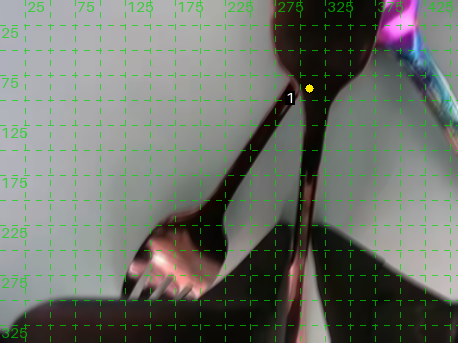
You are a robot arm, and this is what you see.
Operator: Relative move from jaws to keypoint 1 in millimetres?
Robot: right by 0 / up by 49 / back by 10
